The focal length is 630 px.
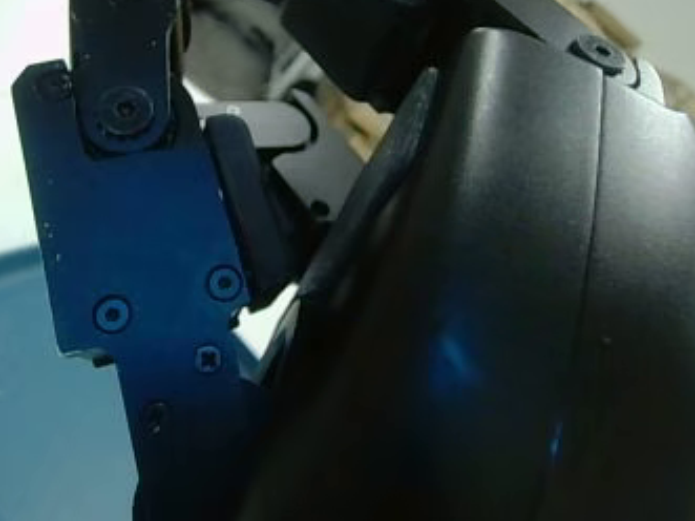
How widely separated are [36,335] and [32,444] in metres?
0.050

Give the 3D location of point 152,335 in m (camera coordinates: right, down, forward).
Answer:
(-0.023, 0.009, 0.074)

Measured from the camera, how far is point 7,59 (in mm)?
397

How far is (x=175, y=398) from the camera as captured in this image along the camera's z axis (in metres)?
0.074

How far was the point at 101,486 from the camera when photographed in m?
0.239

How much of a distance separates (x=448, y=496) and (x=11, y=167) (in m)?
0.341

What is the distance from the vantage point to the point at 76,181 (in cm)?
7.2

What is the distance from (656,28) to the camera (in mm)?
3327

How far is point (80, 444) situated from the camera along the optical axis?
24.3 cm

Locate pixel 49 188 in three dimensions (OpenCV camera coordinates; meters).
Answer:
(-0.036, -0.008, 0.072)

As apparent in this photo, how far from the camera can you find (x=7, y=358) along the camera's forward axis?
244 millimetres

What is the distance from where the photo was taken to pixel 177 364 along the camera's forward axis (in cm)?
7.5

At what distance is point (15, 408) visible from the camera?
0.762 feet

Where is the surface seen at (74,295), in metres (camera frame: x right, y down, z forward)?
(-0.032, 0.004, 0.073)
